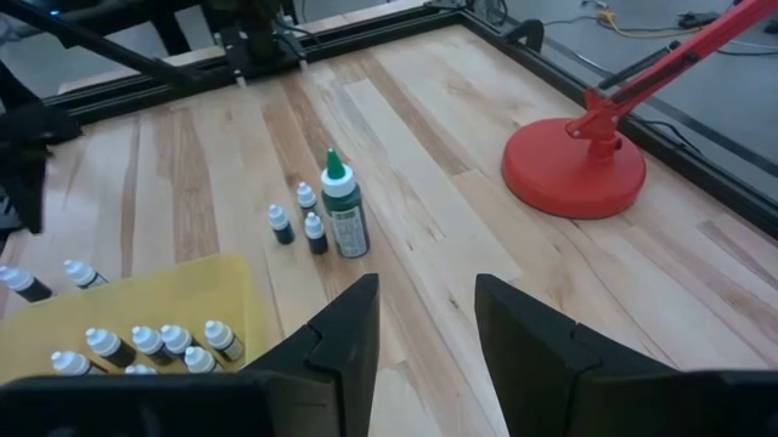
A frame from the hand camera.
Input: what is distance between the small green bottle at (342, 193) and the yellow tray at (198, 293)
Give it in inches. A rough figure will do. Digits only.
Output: 6
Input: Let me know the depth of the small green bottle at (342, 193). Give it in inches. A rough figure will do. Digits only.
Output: 13
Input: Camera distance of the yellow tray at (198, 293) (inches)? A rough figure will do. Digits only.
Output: 13
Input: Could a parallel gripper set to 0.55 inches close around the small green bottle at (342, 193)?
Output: no
